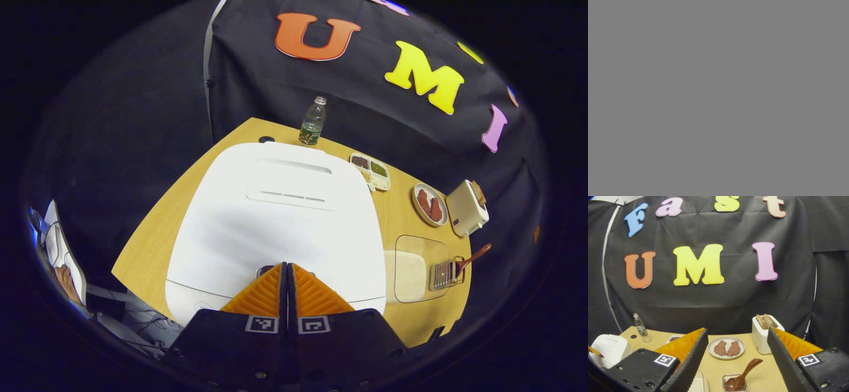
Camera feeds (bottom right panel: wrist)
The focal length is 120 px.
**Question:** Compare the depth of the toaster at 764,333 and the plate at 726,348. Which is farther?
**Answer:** The plate

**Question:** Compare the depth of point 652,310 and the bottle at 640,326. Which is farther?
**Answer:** Point 652,310

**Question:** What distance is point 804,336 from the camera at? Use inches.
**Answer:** 33 in

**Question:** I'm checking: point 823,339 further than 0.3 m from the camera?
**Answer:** Yes

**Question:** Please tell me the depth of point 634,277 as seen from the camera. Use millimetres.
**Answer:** 767 mm

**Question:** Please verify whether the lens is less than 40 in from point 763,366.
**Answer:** Yes

